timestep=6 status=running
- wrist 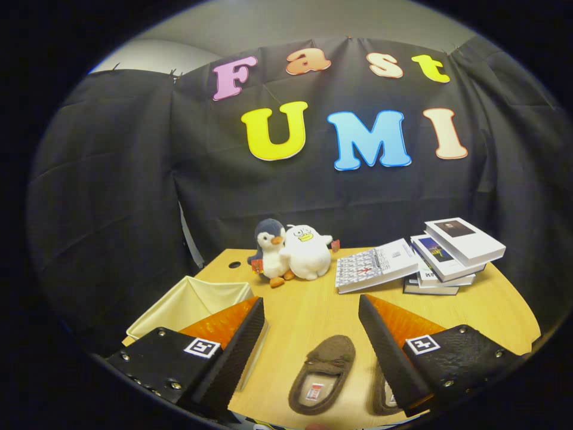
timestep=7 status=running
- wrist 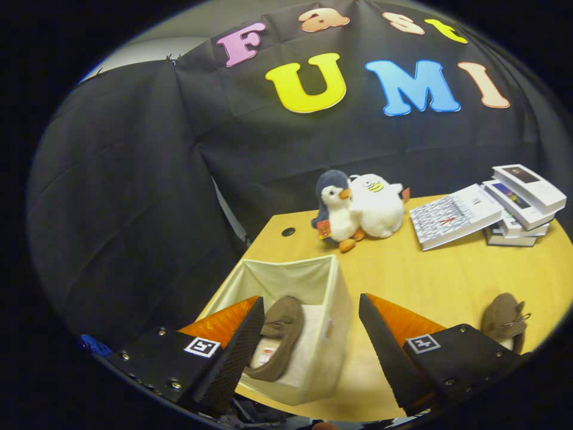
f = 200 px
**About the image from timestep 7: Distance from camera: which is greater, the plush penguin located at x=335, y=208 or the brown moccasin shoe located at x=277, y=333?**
The plush penguin

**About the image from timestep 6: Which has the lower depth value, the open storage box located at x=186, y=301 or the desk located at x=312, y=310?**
The open storage box

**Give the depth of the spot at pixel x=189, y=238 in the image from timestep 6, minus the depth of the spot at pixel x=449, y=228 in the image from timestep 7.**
72.6 centimetres

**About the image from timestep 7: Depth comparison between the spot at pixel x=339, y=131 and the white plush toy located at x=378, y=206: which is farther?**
The spot at pixel x=339, y=131

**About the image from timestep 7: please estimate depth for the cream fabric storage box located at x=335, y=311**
Roughly 22.6 centimetres

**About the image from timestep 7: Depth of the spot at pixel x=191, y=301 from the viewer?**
Roughly 78.0 centimetres

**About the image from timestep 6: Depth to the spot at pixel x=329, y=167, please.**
Roughly 79.7 centimetres

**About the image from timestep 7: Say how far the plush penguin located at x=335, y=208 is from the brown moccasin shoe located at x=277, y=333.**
Roughly 35.8 centimetres

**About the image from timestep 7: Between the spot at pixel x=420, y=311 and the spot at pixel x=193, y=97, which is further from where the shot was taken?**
The spot at pixel x=193, y=97

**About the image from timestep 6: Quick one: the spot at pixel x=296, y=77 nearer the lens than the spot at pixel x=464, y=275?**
No

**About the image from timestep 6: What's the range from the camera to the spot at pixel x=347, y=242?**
Roughly 88.1 centimetres

